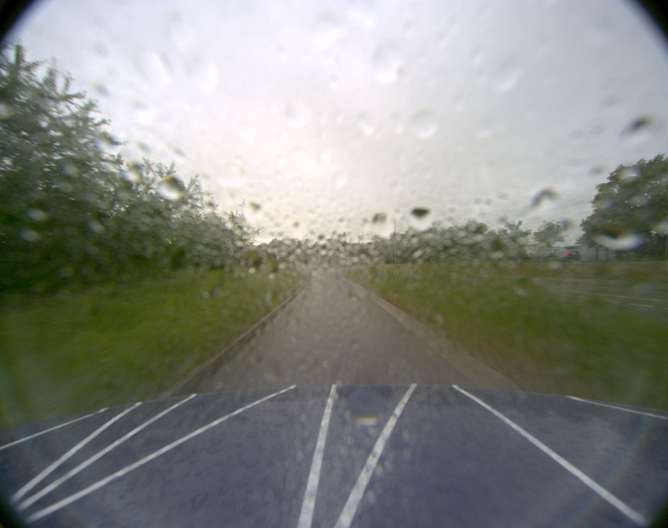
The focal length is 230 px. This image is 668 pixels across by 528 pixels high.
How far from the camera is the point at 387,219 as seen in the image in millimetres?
36665

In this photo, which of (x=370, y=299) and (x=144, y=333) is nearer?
(x=144, y=333)

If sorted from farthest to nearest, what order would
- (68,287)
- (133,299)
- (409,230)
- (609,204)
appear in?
(409,230) > (609,204) > (68,287) > (133,299)

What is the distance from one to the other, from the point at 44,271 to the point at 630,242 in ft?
151

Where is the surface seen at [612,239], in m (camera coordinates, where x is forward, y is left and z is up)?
(24.21, -28.65, 2.76)

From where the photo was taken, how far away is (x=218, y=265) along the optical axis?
23153mm

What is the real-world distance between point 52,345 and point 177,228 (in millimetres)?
8573

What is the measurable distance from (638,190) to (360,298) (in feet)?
99.8

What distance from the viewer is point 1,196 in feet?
18.0

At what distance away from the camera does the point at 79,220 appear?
692 cm

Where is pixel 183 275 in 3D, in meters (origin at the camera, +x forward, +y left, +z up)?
(16.42, 10.60, -0.64)

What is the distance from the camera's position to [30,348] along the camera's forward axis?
120 inches

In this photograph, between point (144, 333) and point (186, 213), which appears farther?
point (186, 213)

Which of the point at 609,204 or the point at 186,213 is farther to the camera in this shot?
the point at 609,204

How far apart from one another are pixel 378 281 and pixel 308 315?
667 cm

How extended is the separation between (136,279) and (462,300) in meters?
14.6

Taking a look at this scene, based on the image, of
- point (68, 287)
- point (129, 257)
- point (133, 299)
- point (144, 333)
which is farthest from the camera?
point (129, 257)

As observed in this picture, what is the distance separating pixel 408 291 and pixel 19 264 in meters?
11.5

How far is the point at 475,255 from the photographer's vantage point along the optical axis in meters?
38.6

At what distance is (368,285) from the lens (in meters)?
14.4

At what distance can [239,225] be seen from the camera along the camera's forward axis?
82.4 feet

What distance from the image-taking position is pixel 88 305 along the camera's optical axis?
468 centimetres

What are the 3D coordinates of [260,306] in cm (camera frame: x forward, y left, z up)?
(768, 246, -132)
